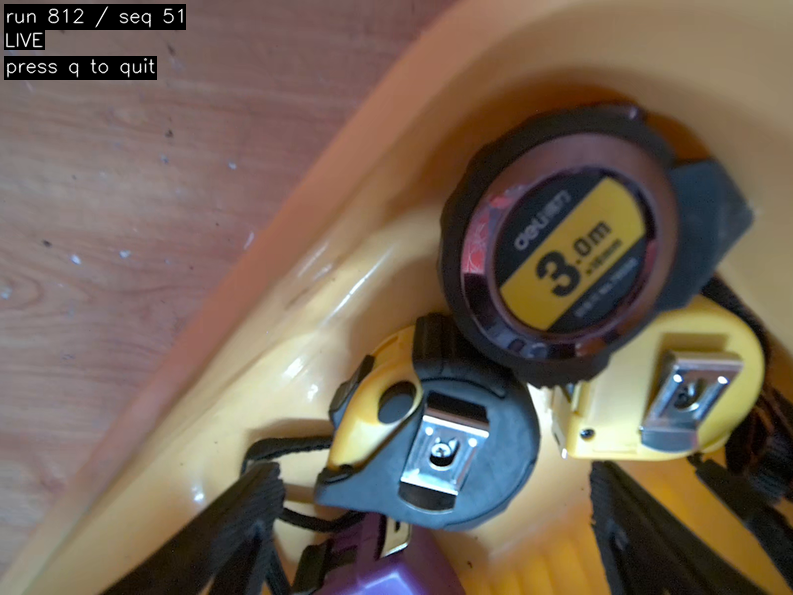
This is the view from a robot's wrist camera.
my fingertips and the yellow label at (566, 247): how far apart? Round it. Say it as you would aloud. Seven centimetres.
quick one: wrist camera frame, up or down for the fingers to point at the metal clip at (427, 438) Up.
